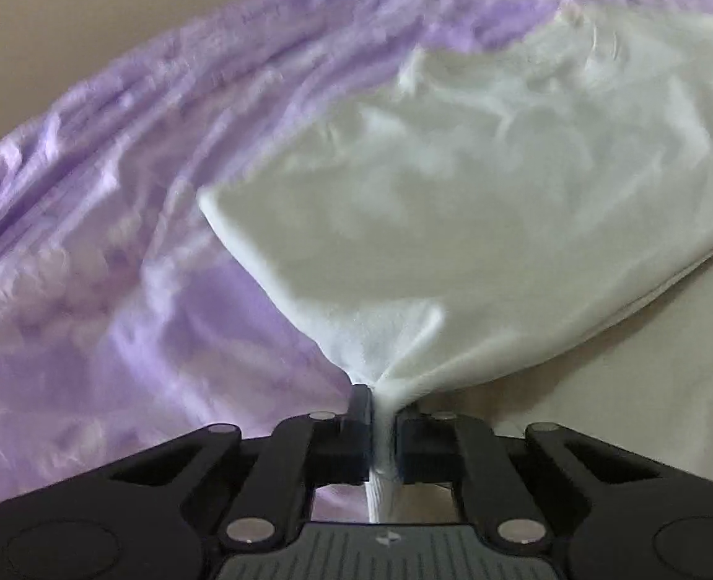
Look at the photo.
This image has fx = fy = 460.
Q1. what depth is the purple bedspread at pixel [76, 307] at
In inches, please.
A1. About 11.0 in

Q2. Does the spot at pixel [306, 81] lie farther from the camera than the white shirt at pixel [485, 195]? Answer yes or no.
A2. Yes

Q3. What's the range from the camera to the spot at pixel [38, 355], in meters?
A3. About 0.253 m

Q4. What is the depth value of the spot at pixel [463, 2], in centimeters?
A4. About 48.1 cm

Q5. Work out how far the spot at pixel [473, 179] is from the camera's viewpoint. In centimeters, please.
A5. About 25.2 cm

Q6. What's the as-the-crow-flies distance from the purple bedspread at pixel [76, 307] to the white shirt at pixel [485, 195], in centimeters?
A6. About 28.1 cm

